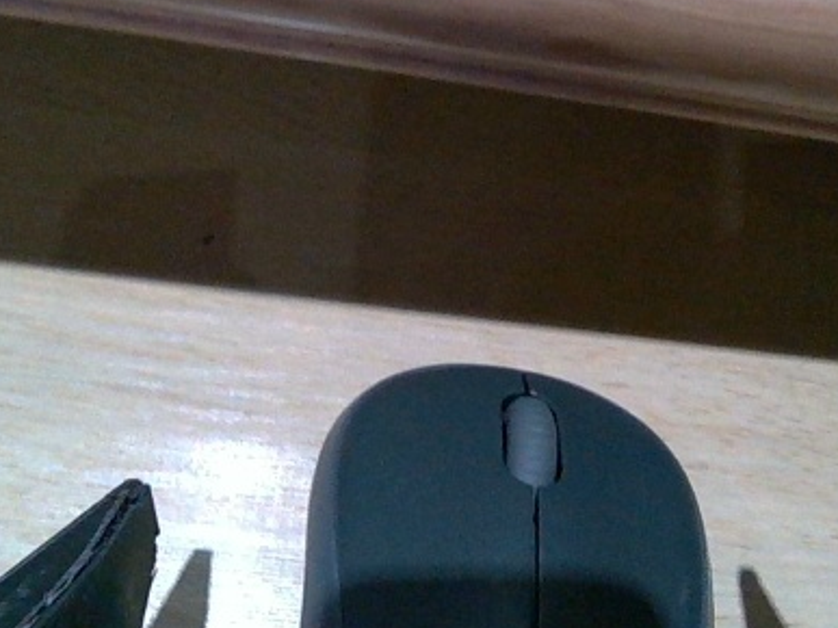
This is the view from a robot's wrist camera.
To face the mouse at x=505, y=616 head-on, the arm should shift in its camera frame down.
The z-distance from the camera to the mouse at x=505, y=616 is 4 in.
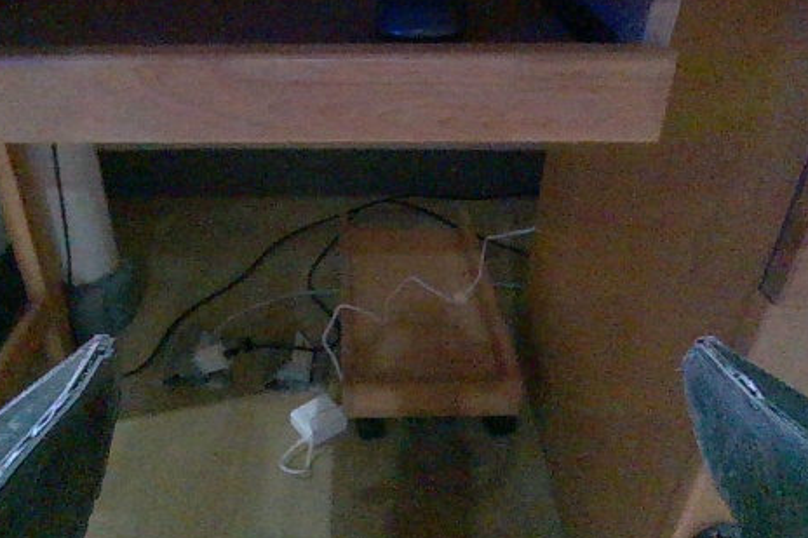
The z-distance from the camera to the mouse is 14 in.
